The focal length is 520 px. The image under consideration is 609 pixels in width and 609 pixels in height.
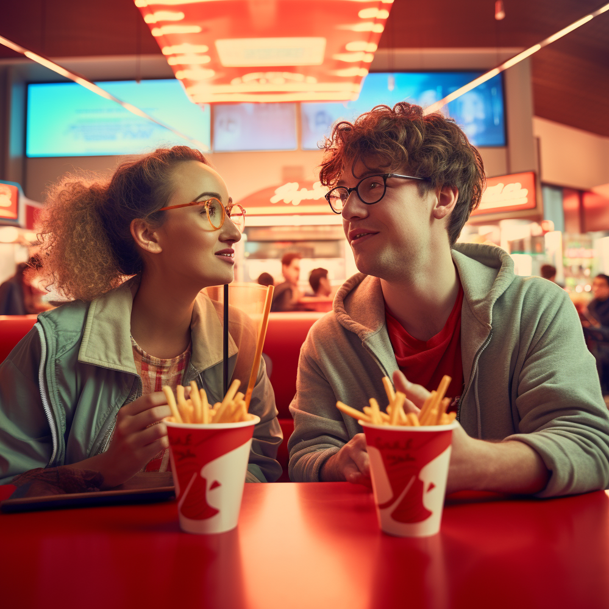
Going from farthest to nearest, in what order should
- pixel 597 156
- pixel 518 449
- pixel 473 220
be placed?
pixel 597 156 > pixel 473 220 > pixel 518 449

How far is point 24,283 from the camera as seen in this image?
5.94 metres

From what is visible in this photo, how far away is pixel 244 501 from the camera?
95cm

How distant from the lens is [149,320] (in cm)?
165

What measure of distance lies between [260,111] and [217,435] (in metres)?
9.55

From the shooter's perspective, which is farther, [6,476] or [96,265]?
[96,265]

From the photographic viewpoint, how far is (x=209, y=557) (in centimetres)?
70

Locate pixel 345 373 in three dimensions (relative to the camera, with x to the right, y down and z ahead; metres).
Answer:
(0.12, 0.20, 1.51)

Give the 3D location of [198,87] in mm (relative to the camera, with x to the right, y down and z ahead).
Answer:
(-794, -1623, 3912)

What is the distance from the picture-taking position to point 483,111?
368 inches

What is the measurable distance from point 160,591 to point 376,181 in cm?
120

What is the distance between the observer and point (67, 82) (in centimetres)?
957

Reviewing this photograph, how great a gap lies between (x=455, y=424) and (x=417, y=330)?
857mm

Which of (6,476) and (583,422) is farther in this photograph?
(6,476)

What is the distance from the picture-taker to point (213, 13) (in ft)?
10.1

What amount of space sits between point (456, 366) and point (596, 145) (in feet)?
43.3

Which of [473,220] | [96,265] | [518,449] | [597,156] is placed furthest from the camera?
[597,156]

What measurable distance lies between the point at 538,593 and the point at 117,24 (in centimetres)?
883

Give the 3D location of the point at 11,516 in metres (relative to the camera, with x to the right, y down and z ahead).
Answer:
(-0.48, 0.35, 0.86)

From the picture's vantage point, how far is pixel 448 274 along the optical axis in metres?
1.58

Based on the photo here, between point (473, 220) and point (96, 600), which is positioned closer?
point (96, 600)

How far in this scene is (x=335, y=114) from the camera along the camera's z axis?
378 inches

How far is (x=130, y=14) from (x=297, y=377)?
7519 mm
